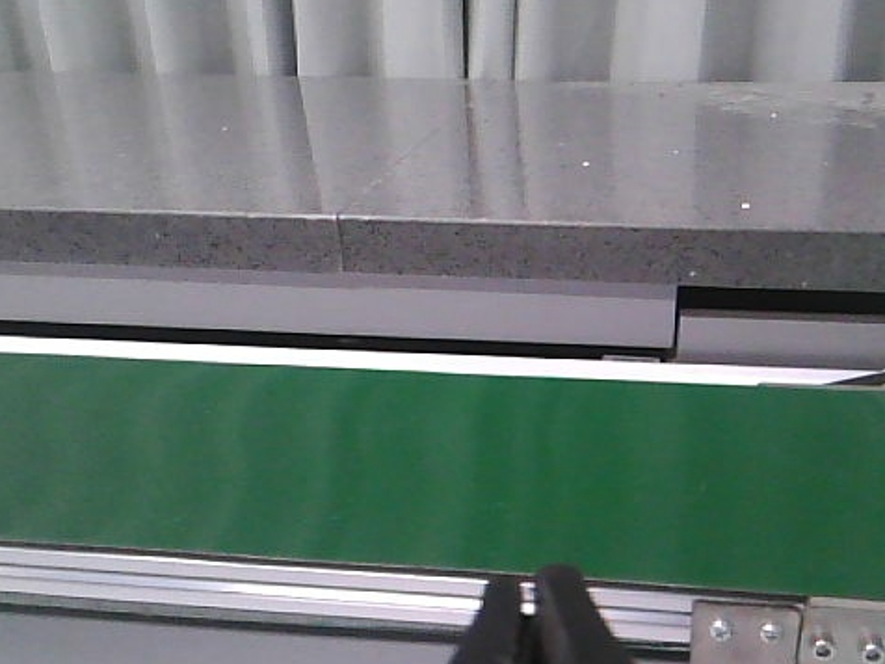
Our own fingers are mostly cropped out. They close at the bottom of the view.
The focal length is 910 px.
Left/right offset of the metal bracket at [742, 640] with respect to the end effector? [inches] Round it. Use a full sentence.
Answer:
I need to move sideways to line up with the metal bracket at [742, 640], and the move is 3 inches right.
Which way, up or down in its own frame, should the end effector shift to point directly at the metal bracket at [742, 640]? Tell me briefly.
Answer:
Move the gripper down.
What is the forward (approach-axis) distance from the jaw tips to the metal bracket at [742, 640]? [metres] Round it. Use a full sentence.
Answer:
Measured along the approach axis, the fingertips are short of the metal bracket at [742, 640] by 0.15 metres.
